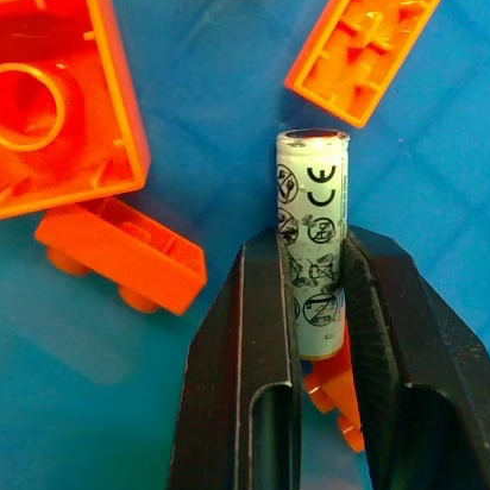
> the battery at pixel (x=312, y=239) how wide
1.1 cm
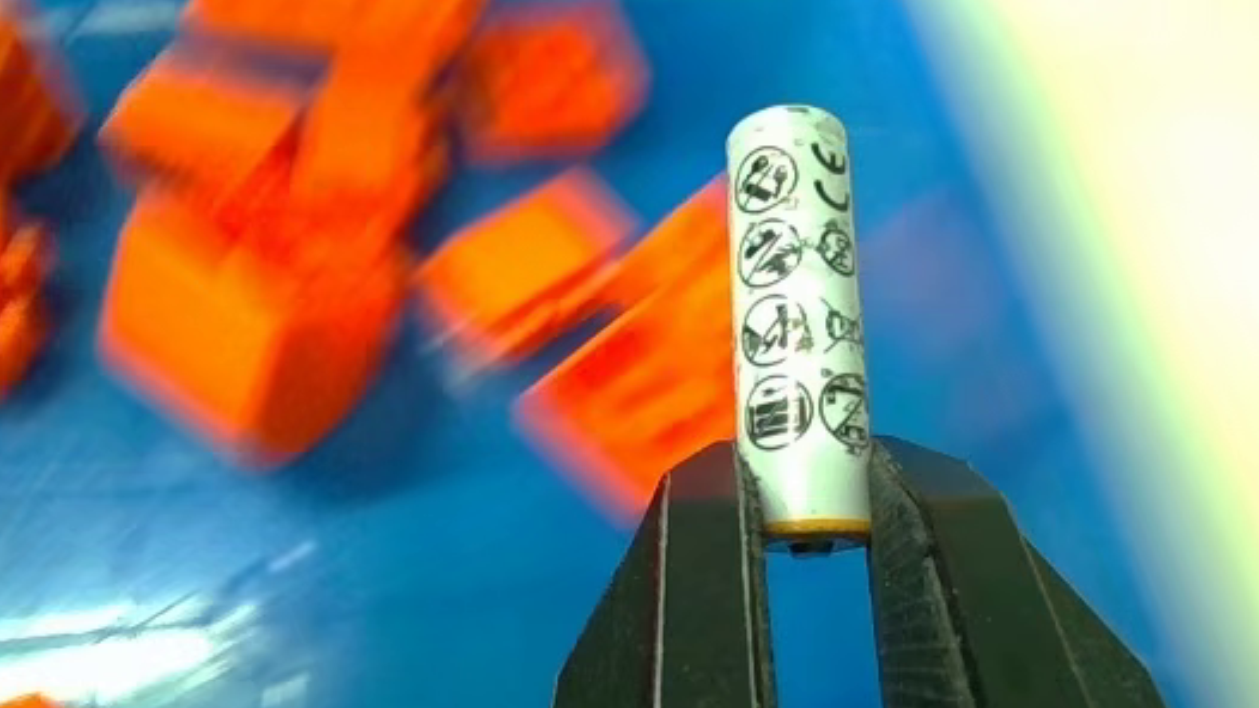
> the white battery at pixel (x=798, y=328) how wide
1.4 cm
